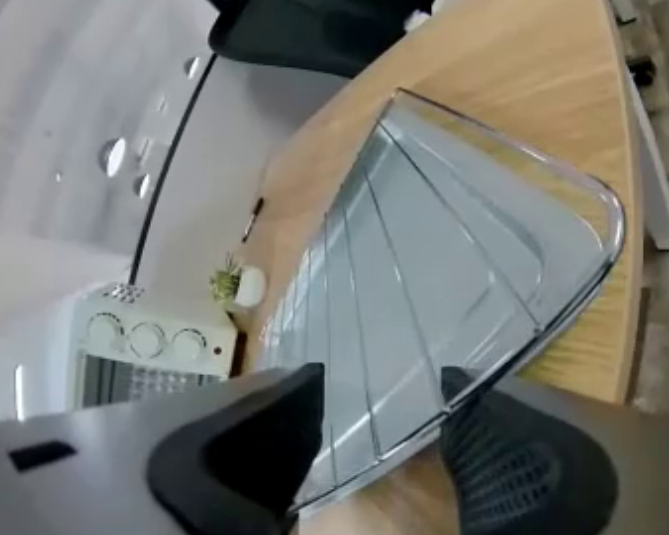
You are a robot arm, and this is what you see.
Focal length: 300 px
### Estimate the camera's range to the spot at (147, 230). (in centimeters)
~67.7 cm

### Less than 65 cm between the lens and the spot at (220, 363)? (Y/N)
Y

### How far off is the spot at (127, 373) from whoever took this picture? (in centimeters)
~61.6 cm

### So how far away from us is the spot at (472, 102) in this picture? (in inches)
~6.1 in

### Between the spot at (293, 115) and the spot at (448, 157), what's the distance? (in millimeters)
~749 mm

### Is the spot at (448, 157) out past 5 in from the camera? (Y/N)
Y

